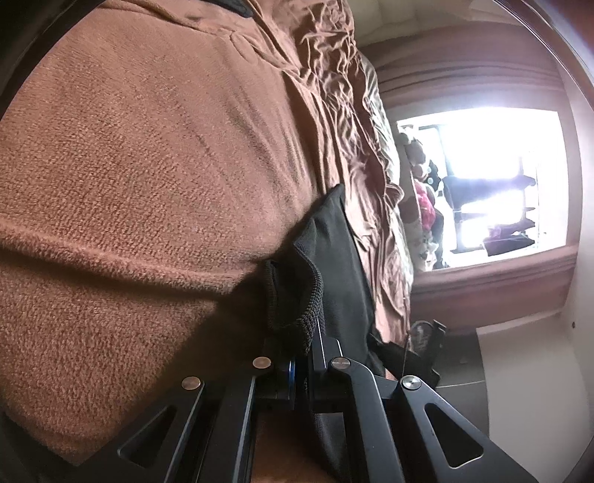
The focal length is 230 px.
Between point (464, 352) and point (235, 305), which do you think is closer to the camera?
point (235, 305)

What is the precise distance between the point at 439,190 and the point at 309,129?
2062 mm

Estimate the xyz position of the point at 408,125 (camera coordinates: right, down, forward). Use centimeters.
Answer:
(85.1, -101.5, 140.5)

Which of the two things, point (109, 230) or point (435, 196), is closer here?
point (109, 230)

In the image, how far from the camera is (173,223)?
0.10 metres

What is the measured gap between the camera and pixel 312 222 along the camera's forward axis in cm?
23.0

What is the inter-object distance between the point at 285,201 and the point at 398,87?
1557mm

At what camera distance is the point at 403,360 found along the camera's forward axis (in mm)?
292

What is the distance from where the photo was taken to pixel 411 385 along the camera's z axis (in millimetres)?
62

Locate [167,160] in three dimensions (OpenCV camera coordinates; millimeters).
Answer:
(-69, -51, 98)

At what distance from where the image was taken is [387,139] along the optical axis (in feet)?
3.05

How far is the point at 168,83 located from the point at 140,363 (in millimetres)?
156

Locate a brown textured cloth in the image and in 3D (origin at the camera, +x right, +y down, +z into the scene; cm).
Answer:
(130,186), at (-7.6, -3.1, 7.8)

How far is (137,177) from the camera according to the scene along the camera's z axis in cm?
8.1

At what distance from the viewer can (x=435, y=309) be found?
1673mm

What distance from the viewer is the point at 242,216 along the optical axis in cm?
15.1

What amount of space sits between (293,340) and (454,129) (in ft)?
8.11

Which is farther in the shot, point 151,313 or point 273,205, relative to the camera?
point 273,205
